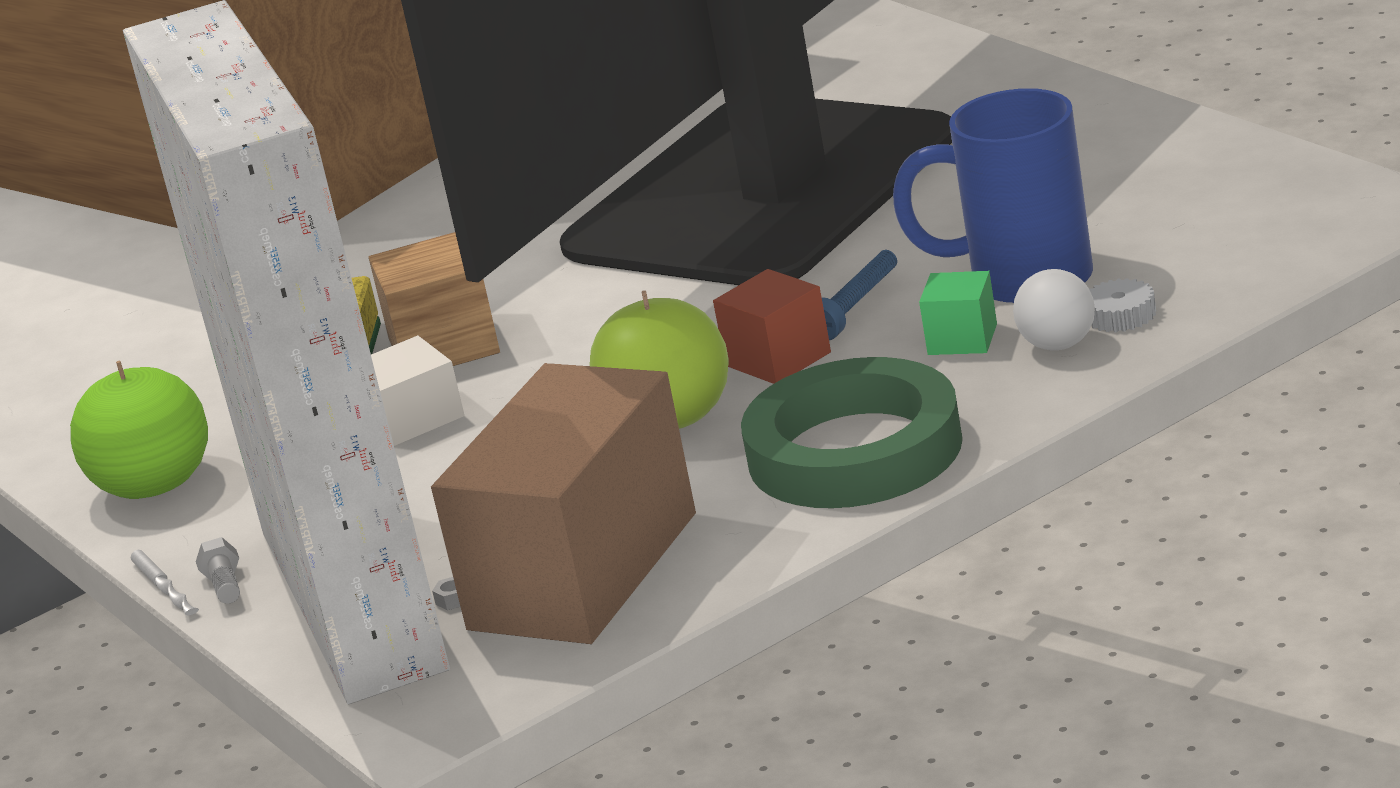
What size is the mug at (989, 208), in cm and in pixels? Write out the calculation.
Real size: about 11.2 cm
Edge pixels: (975, 99), (1002, 301)
Apparent size = sqrt((1002 - 975)^2 + (301 - 99)^2) = 204 px
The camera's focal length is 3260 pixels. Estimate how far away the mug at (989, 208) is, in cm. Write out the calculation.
Depth = focal length * real size / apparent size = 3260 * 11.2 / 204 = 179.0 cm
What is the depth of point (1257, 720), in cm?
274.2
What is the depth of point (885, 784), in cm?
275.5
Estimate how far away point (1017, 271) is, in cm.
176.8
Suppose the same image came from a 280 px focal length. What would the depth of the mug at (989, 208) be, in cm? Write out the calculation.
Depth = focal length * real size / apparent size = 280 * 11.2 / 204 = 15.4 cm
